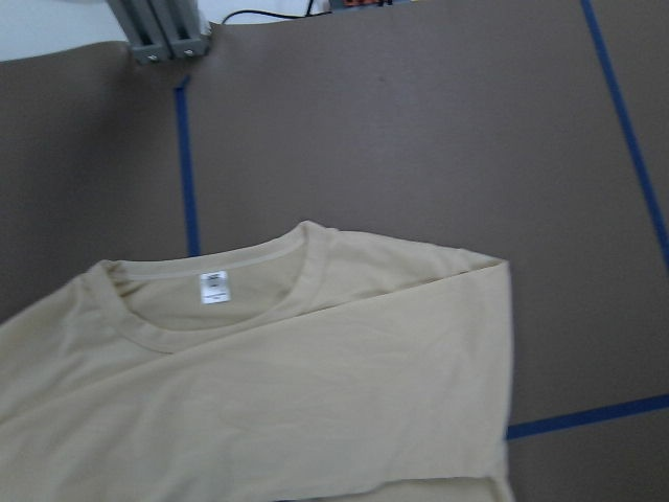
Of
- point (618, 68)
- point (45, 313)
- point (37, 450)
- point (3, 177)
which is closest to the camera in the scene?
point (37, 450)

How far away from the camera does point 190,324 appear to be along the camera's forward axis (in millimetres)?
390

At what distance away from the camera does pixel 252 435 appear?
0.37m

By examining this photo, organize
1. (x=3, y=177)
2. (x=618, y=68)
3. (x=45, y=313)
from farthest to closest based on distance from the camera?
(x=618, y=68) → (x=3, y=177) → (x=45, y=313)

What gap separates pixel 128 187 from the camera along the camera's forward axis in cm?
41.8

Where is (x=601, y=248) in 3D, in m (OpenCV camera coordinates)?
(0.227, -0.001, 0.412)

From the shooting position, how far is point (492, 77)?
45.1cm

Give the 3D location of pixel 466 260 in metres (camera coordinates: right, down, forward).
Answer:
(0.110, 0.010, 0.407)

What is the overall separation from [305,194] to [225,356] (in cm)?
15.1

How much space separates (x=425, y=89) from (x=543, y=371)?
0.27 m

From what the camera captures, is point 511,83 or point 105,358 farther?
point 511,83

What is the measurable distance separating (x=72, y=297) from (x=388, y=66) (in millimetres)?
341

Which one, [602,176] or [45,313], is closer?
[45,313]

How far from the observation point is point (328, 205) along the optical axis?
0.42m

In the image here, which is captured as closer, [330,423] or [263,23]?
[330,423]

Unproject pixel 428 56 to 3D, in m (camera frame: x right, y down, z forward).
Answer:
(0.087, -0.181, 0.456)

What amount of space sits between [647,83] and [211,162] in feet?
1.35

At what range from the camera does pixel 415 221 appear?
0.42 metres

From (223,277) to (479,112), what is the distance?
27.3cm

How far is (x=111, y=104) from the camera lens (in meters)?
0.44

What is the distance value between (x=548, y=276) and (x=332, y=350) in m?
0.19

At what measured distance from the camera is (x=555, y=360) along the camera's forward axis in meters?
0.39

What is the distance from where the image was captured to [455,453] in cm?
36.9
